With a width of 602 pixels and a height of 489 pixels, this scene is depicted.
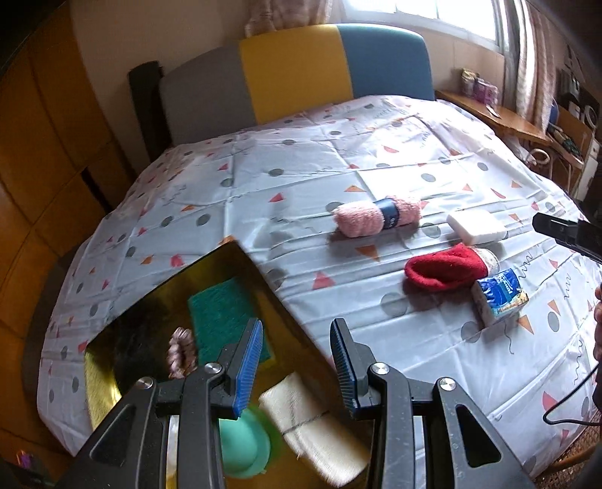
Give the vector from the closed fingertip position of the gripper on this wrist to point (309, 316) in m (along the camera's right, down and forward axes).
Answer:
(0.014, 0.021, 0.104)

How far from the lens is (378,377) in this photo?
70 mm

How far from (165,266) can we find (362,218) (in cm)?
29.5

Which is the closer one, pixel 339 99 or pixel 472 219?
pixel 472 219

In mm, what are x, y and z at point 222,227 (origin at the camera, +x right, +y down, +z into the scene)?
(-116, -55, 348)

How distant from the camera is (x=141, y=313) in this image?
0.232 m

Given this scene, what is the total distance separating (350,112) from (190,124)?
0.616 meters

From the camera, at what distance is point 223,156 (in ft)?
1.652

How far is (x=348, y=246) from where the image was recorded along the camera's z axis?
0.936ft

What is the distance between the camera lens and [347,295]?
244 mm

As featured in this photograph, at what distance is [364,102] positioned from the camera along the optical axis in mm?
600

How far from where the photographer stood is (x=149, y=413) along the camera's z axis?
0.050 meters

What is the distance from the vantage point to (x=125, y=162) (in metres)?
0.996

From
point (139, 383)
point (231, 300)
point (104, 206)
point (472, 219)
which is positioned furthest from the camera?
point (104, 206)

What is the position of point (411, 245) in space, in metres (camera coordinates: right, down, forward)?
(0.148, -0.023, 0.271)

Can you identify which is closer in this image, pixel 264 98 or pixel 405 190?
pixel 405 190

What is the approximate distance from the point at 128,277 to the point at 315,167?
411mm

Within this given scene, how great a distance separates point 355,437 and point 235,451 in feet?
0.315

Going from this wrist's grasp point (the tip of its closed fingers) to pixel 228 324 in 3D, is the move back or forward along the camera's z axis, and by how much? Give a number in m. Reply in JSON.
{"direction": "forward", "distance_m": 0.077}

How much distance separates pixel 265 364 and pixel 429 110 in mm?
683

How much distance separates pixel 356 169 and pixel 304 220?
171 mm

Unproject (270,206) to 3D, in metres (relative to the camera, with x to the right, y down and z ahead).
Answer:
(-0.041, -0.090, 0.362)

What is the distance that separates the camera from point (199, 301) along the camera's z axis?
0.752 feet

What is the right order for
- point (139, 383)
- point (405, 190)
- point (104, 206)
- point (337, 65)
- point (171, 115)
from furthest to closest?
point (104, 206) > point (171, 115) > point (337, 65) > point (405, 190) > point (139, 383)

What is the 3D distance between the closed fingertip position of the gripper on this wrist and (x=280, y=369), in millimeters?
100

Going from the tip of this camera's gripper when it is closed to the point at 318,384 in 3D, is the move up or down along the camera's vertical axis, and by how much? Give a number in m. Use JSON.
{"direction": "down", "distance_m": 0.067}

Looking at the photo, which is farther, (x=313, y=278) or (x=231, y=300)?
(x=313, y=278)
